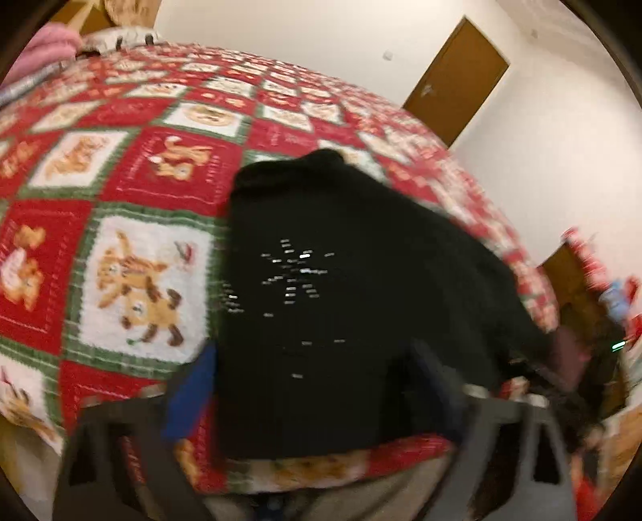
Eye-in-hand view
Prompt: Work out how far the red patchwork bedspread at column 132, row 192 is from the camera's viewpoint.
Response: approximately 0.115 m

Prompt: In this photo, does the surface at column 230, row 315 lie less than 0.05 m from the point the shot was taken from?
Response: no

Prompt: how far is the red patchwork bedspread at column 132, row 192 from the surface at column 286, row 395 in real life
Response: approximately 0.145 m

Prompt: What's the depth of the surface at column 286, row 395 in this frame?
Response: approximately 0.091 m

